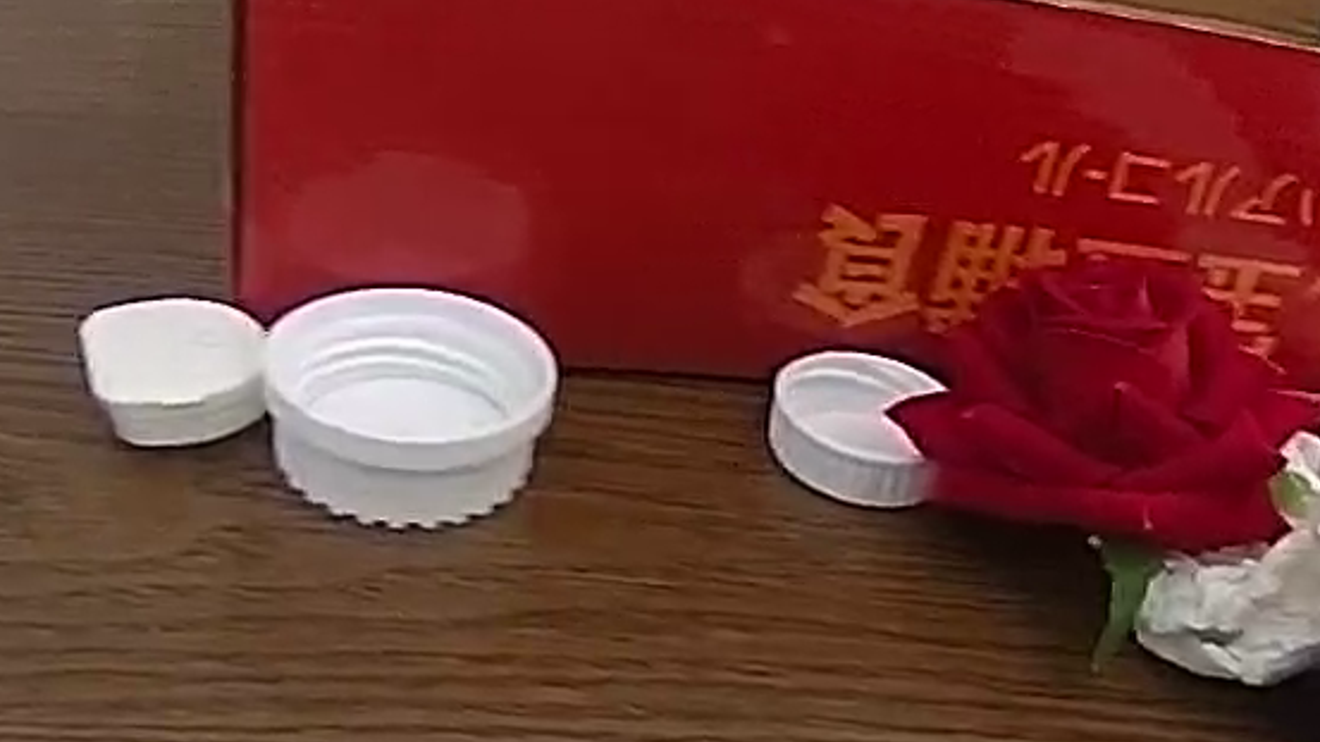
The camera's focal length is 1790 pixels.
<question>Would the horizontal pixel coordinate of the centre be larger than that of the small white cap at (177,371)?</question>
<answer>yes</answer>
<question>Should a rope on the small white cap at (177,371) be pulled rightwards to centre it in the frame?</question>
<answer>yes</answer>
